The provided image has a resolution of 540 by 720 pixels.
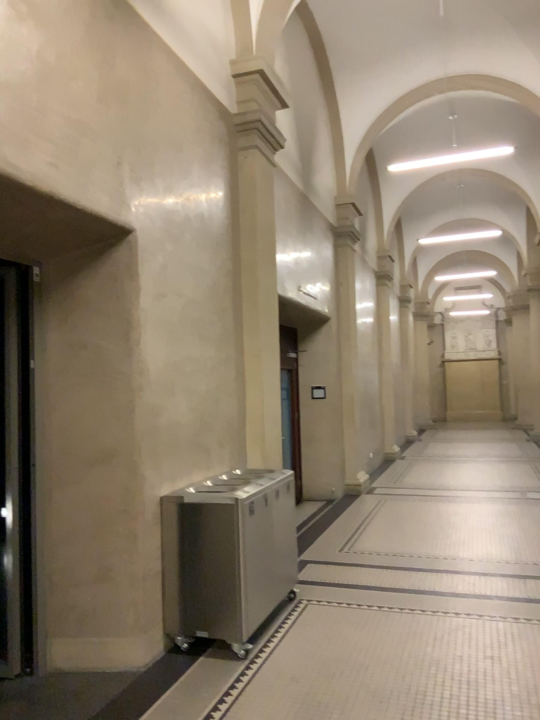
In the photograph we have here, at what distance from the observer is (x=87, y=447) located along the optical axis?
3.75 meters

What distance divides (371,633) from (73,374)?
2591 millimetres

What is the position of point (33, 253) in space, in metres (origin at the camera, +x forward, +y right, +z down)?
(3.70, -1.45, -0.61)

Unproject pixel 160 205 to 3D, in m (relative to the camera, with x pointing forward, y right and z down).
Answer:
(4.19, -0.76, -1.03)

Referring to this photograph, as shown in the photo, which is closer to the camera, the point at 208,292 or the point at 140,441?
the point at 140,441

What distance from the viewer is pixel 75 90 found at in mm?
3303

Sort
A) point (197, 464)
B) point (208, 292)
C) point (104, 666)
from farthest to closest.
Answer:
point (208, 292) > point (197, 464) > point (104, 666)

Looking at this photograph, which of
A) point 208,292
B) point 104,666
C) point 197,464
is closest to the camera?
point 104,666

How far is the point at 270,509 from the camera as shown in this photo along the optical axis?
173 inches

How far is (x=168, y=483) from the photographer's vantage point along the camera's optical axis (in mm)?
4145

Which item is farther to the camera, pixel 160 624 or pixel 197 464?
pixel 197 464

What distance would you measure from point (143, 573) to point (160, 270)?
79.0 inches

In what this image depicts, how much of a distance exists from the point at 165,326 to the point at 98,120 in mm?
1377

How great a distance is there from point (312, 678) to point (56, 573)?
65.7 inches

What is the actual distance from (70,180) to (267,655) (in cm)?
306

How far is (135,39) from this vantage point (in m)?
3.98

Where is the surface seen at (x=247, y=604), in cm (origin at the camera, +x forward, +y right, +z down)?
(386, -14, 163)

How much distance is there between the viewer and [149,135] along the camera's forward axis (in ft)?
13.4

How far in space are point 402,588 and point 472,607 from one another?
1.89ft

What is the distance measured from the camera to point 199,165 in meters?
4.86

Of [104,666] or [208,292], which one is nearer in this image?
[104,666]

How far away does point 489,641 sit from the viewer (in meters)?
3.82

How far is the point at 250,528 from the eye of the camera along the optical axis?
3930mm
